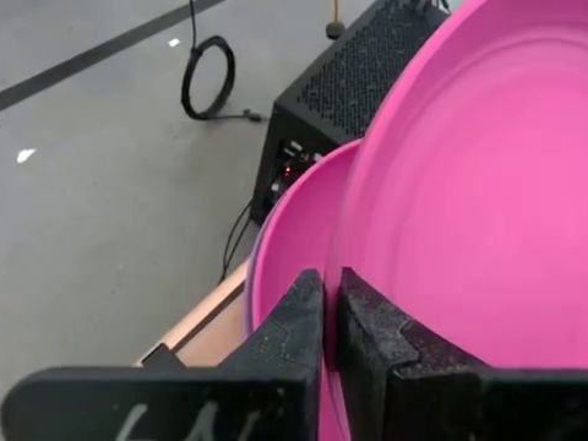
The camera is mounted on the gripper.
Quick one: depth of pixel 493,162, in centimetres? 13.2 cm
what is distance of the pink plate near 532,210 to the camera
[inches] 5.4 in
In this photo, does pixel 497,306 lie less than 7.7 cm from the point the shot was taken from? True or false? False
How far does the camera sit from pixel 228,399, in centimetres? 3.5 cm
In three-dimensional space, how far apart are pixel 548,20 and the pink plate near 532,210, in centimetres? 6.1 cm
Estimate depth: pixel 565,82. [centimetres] 13.4 cm
